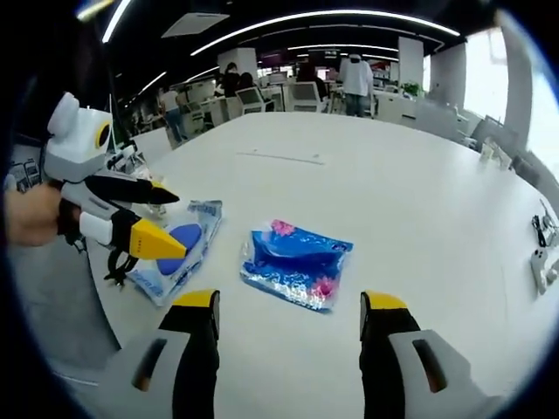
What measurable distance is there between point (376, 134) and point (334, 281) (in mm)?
622

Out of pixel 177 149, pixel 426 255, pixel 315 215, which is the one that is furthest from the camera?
pixel 177 149

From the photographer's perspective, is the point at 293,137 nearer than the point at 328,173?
No

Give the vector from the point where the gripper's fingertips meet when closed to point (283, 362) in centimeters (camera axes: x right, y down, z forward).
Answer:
(-1.5, 10.7, 2.3)

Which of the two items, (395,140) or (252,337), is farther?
(395,140)

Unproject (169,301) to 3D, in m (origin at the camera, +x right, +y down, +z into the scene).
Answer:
(-0.174, 0.132, 0.209)

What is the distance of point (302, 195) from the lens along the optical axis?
363mm

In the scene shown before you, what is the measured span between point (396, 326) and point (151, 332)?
0.962 ft

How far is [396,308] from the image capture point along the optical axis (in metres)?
0.076

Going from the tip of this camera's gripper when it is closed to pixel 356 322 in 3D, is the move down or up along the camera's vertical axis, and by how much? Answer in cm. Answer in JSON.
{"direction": "down", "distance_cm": 7.3}

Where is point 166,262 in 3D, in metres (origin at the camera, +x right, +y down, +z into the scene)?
(-0.203, 0.084, 0.254)

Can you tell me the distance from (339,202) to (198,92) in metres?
6.056

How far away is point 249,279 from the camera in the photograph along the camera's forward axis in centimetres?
23.3

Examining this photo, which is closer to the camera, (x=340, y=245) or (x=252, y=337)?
(x=252, y=337)

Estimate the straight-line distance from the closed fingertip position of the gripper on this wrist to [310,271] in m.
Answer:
0.103

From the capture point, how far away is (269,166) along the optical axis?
0.472 metres

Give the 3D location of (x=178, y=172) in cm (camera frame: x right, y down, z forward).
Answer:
(-36.7, -13.5, 53.6)

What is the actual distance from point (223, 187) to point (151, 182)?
22.6 centimetres

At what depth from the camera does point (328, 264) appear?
0.219 m

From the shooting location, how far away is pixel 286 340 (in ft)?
0.562

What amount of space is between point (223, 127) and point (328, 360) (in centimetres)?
108.5

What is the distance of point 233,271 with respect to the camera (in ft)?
0.810

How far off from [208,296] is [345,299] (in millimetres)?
170

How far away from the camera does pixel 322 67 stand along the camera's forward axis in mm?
2364

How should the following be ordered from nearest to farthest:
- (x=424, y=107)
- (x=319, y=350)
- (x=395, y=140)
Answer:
1. (x=319, y=350)
2. (x=395, y=140)
3. (x=424, y=107)

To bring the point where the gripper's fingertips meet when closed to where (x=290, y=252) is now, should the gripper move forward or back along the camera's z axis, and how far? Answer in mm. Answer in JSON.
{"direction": "forward", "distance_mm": 103}

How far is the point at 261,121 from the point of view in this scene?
877mm
